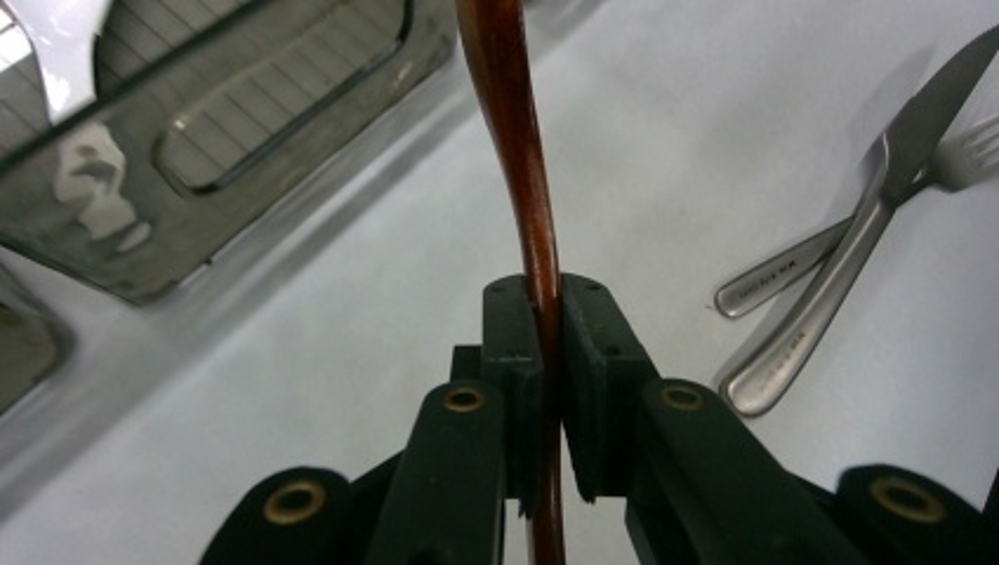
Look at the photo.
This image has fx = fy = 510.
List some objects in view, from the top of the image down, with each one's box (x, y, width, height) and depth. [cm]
- gray transparent plastic tray: [0, 0, 457, 304]; 11.8 cm
- white plastic utensil: [7, 0, 144, 252]; 16.1 cm
- silver table knife: [721, 26, 278, 391]; 18.2 cm
- silver fork: [714, 113, 285, 205]; 23.4 cm

